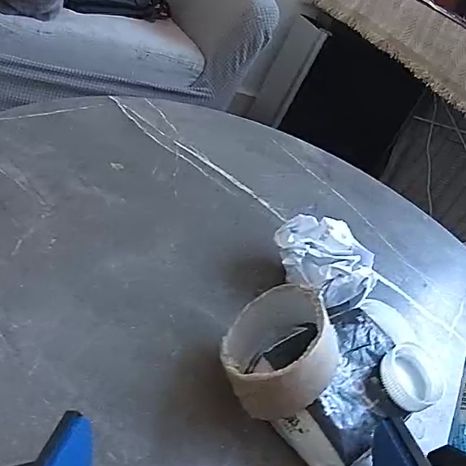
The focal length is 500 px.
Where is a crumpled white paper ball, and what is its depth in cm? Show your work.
Location: (329, 258)
Edges: (289, 219), (359, 302)
Size in pixels = √((359 - 289)² + (302 - 219)²) = 109 px
Physical size ≈ 5.6 cm
Depth = focal length × physical size / size in pixels = 500 × 5.6 / 109 = 25.7 cm
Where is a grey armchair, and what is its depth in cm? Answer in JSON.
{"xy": [93, 49], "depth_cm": 87.8}
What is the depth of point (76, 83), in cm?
92.1
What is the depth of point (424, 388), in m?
0.205
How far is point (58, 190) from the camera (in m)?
0.238
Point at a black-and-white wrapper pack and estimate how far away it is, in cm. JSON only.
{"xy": [337, 412], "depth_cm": 17.8}
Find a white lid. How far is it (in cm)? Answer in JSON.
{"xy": [410, 376], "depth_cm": 20.5}
